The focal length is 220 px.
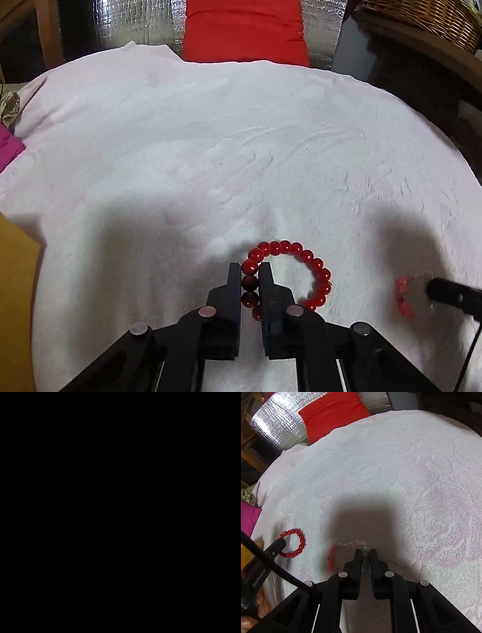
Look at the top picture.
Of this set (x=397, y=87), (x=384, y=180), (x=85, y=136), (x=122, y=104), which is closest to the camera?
(x=384, y=180)

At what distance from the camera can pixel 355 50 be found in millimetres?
724

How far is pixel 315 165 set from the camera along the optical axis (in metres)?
0.212

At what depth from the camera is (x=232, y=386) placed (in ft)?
0.300

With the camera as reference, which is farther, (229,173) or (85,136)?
(85,136)

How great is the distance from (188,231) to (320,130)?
8.02 inches

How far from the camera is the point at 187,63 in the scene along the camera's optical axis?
428mm

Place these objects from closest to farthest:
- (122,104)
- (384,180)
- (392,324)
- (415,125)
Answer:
(392,324), (384,180), (122,104), (415,125)

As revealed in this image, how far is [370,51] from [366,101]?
666mm

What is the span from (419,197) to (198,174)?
25.4 cm

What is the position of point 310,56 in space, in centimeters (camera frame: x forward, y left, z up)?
(75.1, -27.9, 58.5)

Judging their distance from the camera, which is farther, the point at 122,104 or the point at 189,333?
the point at 122,104

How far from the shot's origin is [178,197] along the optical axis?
17.9 cm

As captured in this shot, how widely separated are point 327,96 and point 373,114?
0.303ft

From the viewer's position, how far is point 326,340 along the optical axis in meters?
0.057

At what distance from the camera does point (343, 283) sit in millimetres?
135

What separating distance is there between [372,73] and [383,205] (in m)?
0.982

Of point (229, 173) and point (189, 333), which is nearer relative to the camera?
point (189, 333)

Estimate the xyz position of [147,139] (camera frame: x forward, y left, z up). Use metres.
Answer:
(0.233, 0.108, 0.067)

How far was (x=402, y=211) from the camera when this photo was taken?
183 millimetres

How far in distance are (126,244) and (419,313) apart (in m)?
0.241

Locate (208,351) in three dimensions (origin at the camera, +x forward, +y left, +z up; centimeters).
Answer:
(6.3, 1.2, -5.4)

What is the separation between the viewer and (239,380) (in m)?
0.094
